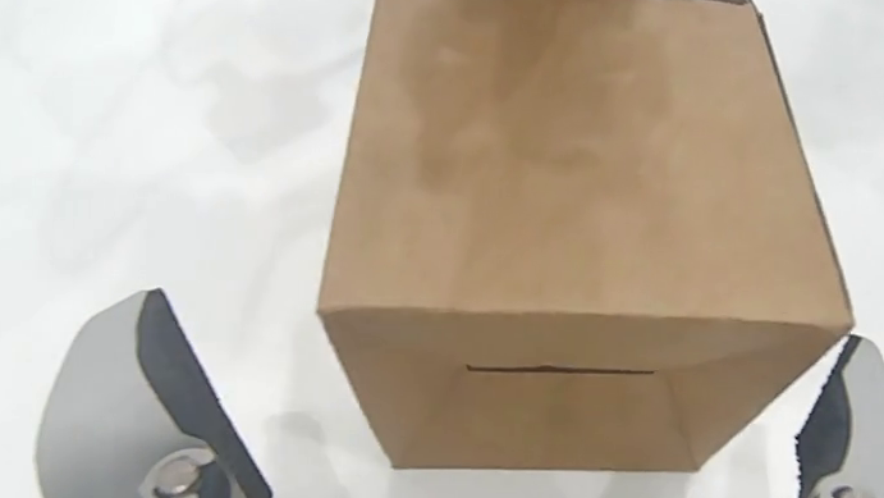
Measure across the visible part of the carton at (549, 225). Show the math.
Actual size: about 8.2 cm
Edges: (330, 236), (821, 212)
Size in the image = sqrt((821 - 330)^2 + (236 - 212)^2) = 492 px
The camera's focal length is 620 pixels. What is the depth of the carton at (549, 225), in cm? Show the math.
Distance = focal length * actual size / size in the image = 620 * 8.2 / 492 = 10.3 cm
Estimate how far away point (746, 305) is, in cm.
9.3
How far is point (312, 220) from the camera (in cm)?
19.4
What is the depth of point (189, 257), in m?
0.184
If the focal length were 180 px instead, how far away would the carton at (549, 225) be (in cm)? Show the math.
Distance = focal length * actual size / size in the image = 180 * 8.2 / 492 = 3.0 cm
